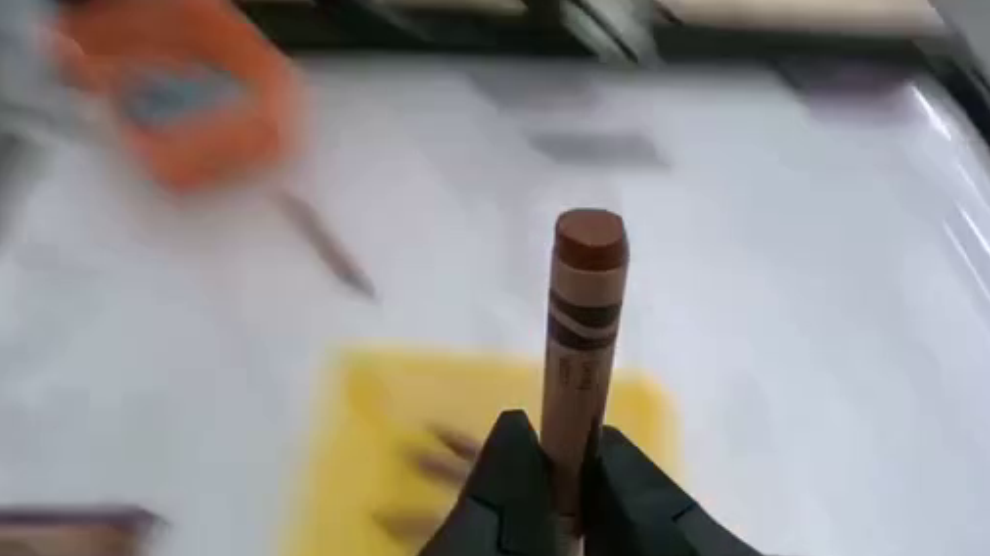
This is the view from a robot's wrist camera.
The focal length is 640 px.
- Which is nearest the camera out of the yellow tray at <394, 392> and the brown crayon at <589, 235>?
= brown crayon
